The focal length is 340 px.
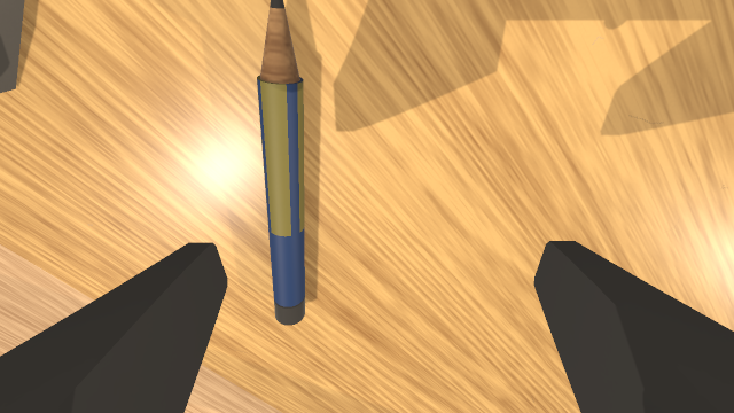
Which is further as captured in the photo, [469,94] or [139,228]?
[139,228]

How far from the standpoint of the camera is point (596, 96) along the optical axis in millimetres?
107

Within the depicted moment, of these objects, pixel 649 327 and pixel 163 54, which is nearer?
pixel 649 327

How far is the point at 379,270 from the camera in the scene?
152 millimetres

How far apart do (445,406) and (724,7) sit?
21.6 cm

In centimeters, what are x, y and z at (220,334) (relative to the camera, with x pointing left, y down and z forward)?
(7.9, 6.9, 18.3)

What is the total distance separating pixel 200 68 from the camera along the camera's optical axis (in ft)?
0.360

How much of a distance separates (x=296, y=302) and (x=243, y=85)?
0.090 meters

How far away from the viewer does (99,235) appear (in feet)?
0.495

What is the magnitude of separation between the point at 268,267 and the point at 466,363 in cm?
11.7

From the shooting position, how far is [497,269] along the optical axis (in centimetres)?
14.7

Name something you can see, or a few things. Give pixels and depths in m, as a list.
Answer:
- marker (283, 164): 0.111 m

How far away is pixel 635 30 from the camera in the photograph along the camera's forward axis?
97 millimetres

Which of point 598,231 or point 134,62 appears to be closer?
point 134,62

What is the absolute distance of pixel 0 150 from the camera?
0.131 metres

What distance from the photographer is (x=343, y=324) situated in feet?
0.567

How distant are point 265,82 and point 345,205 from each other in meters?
0.055

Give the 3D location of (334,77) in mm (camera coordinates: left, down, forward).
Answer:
(10, -41, 109)
